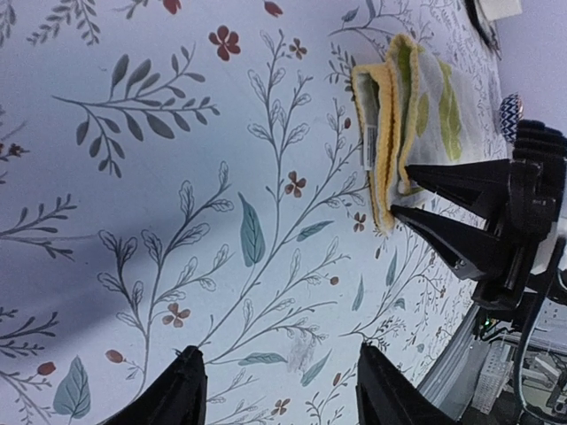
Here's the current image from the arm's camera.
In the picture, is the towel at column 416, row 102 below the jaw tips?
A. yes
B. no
B
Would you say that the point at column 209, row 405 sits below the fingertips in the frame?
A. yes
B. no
A
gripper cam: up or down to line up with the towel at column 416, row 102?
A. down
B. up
B
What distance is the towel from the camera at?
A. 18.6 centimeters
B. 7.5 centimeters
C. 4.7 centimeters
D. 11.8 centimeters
A
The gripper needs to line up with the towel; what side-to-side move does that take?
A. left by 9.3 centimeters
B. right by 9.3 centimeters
B
